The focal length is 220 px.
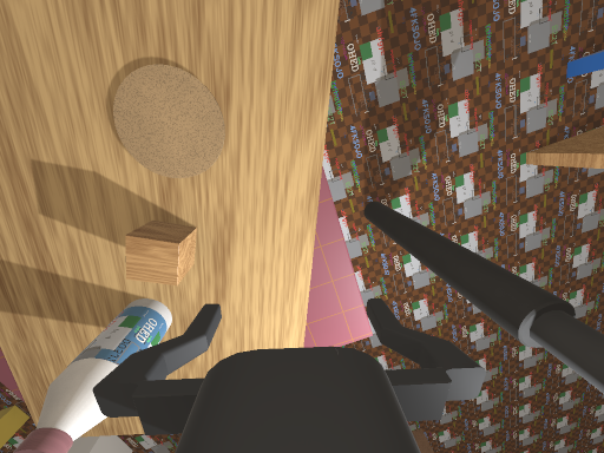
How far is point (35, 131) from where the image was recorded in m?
0.22

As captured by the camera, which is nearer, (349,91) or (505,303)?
(505,303)

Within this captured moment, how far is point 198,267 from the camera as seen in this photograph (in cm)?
28.0

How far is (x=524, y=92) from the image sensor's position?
87.7cm

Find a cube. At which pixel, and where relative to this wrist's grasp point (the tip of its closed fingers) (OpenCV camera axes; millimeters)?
[159, 253], offset (-135, -23, 87)

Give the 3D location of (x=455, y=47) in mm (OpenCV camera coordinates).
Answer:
(556, -645, 807)

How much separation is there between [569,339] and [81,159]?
2.042 ft

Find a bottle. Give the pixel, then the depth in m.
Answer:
[87, 369], 0.195 m

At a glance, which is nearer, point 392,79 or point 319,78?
point 319,78

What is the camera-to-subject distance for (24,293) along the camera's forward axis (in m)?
0.27

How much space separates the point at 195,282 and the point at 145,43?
0.831ft

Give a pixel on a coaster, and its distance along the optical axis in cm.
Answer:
(169, 120), 22.2 cm

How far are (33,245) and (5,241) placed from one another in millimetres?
27

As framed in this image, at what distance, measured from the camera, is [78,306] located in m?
0.28

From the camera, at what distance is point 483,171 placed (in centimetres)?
96.7

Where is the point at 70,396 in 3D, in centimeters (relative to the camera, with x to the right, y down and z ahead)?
(-18.8, 13.8, 18.1)

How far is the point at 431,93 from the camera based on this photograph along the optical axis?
33.43 inches

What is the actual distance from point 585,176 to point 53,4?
1.72 m

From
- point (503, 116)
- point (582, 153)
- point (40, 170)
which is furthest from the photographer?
point (503, 116)

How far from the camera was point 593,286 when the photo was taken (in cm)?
123.8
